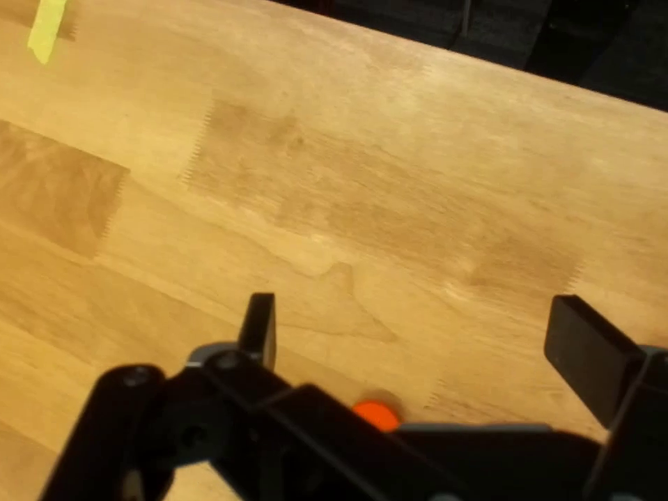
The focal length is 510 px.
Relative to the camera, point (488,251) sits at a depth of three hundred twenty-eight millimetres.
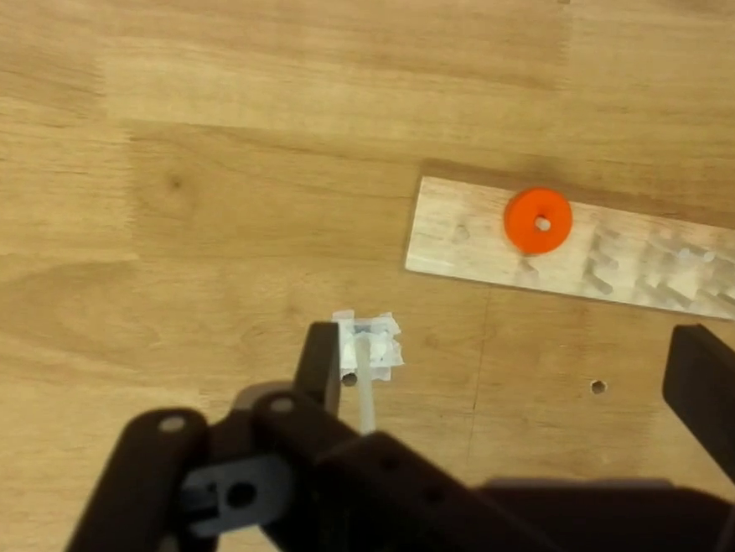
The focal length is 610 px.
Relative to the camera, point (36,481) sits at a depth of three hundred seventy-five millimetres.
